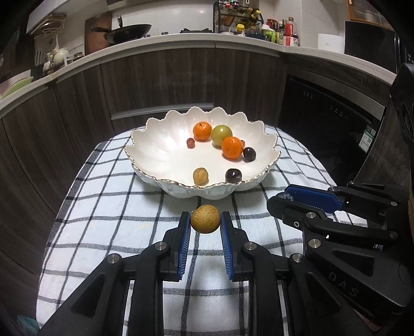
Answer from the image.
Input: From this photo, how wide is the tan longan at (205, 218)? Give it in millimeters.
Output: 22 millimeters
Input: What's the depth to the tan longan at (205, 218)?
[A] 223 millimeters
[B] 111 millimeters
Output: B
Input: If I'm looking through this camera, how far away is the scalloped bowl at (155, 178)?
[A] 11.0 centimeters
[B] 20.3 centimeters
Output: B
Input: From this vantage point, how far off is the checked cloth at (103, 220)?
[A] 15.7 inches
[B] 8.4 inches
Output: B
